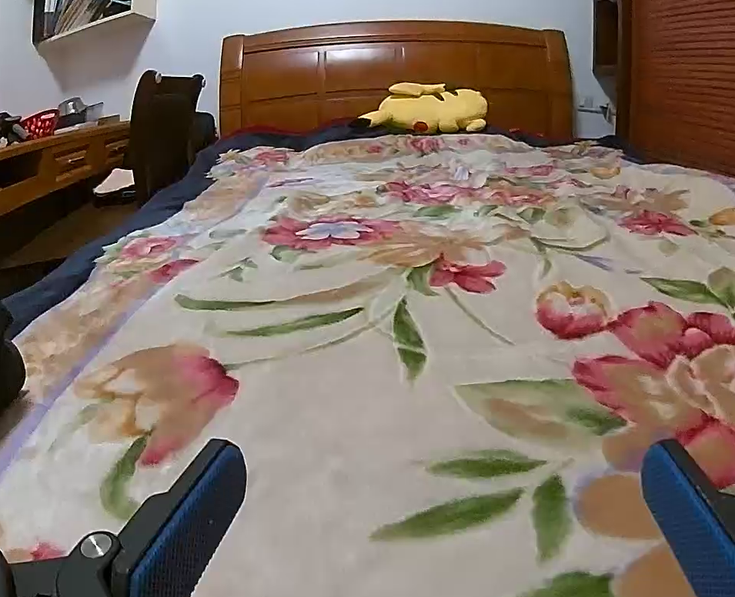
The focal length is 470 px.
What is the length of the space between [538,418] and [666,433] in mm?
83

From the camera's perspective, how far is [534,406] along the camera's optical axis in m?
0.287

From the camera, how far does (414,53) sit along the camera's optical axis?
5.334 feet

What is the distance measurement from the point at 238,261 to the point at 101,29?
5.570ft

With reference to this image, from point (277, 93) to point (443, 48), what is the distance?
0.647 m

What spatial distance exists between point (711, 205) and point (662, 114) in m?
0.762

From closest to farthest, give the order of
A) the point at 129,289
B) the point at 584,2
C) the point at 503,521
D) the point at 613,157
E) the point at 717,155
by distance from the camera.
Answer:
the point at 503,521, the point at 129,289, the point at 717,155, the point at 613,157, the point at 584,2

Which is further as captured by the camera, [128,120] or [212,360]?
[128,120]

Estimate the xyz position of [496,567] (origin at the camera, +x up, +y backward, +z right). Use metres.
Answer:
(-0.120, -0.182, 0.054)

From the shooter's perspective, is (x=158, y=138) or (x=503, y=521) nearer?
(x=503, y=521)

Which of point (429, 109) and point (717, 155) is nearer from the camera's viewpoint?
point (717, 155)

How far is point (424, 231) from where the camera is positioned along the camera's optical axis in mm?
653

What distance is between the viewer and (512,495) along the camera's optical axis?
8.71 inches

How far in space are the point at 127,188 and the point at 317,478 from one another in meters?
1.396

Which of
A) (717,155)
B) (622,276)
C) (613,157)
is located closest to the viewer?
(622,276)

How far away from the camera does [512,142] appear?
4.590ft

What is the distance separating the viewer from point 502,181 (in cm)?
97.6

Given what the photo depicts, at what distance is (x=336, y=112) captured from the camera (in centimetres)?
166.6

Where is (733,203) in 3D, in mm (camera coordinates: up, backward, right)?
(174, -633, 621)

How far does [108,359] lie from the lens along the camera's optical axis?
37.4cm

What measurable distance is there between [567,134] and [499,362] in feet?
5.465

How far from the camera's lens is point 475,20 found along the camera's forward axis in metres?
1.634

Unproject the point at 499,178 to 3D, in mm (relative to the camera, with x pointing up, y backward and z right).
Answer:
(274, -1021, 292)
